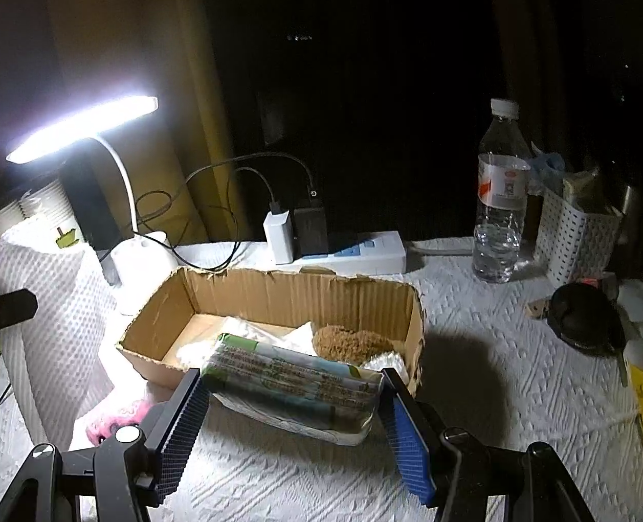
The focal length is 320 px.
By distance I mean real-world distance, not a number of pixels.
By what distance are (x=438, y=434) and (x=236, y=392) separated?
69 millimetres

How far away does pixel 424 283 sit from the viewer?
379 mm

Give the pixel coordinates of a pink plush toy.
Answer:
(117, 415)

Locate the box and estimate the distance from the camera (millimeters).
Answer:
(296, 288), 308 millimeters

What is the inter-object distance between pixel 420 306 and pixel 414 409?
6.79 inches

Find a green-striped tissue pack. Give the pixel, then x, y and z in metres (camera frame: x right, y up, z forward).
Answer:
[296,385], at (-0.008, -0.042, 0.100)

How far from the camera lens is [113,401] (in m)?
0.255

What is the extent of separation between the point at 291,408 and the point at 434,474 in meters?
0.052

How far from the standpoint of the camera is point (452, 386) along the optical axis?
0.826 feet

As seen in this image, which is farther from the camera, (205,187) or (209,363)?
(205,187)

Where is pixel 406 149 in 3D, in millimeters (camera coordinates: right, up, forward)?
(168, 220, 576)

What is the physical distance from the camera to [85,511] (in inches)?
5.74

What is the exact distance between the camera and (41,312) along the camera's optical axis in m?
0.128

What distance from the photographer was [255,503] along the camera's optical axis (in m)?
0.178

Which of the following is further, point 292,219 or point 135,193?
point 135,193

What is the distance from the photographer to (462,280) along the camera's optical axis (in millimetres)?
376

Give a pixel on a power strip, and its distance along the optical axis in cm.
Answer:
(357, 257), 39.9 cm

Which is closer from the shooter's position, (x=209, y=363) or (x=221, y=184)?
(x=209, y=363)

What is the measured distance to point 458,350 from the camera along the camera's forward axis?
28.6 cm

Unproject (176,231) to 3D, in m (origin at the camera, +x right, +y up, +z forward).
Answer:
(-0.282, 0.062, 0.569)

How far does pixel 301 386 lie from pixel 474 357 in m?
0.242
